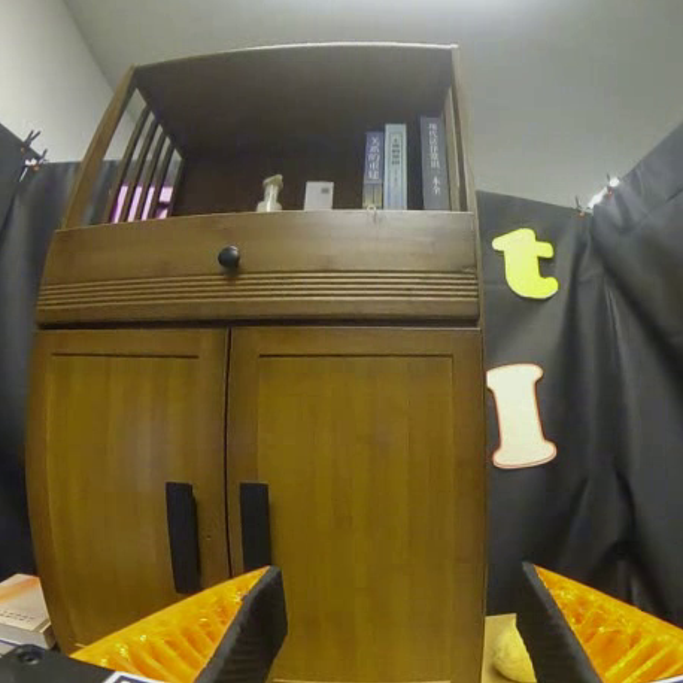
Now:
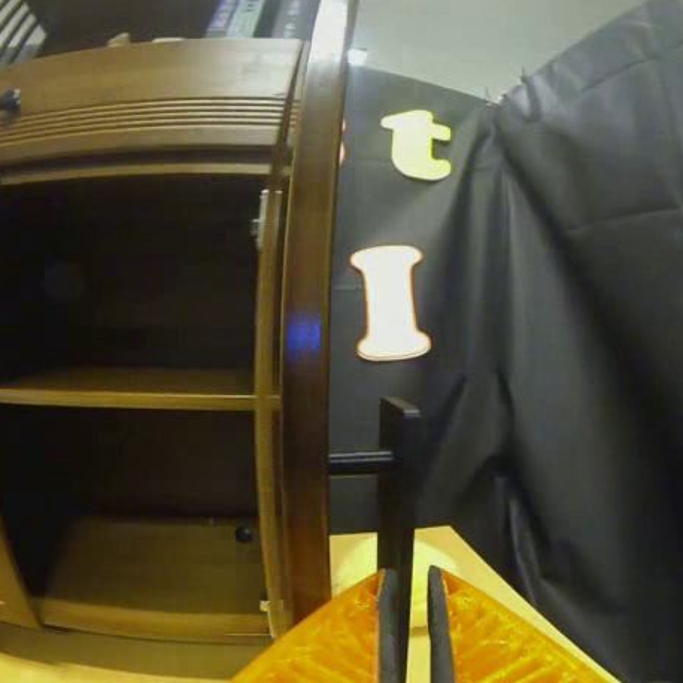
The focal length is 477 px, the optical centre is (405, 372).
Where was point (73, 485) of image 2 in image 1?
hidden
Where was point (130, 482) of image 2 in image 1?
hidden
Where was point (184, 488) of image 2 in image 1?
hidden
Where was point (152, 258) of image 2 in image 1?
hidden
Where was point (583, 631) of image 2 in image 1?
out of view
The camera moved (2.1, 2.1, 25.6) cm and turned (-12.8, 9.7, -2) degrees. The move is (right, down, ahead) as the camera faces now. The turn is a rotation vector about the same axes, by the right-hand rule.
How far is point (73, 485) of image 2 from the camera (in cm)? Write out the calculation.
In image 1: hidden, so can't triangulate
Estimated depth ~ 62.6 cm
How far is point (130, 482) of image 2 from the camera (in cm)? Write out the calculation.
In image 1: hidden, so can't triangulate
Estimated depth ~ 66.6 cm
